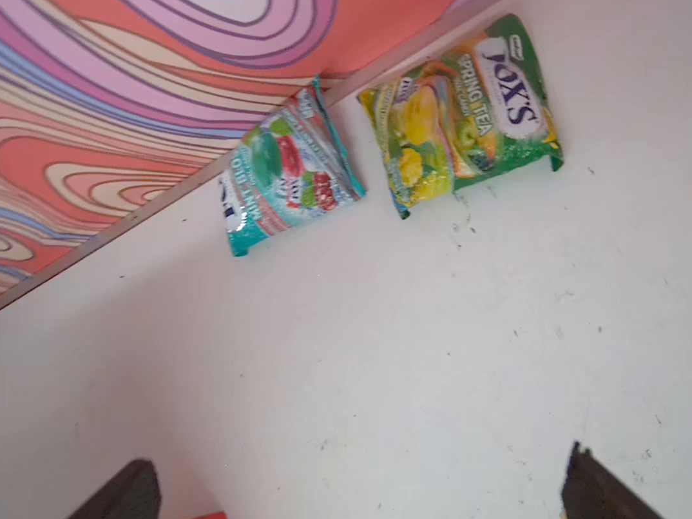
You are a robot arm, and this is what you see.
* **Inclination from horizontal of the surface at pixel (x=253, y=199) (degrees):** 31
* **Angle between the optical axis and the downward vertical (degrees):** 30
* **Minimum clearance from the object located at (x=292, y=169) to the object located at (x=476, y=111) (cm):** 3.4
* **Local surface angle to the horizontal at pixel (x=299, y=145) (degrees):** 21
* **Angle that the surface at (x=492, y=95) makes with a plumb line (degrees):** 80
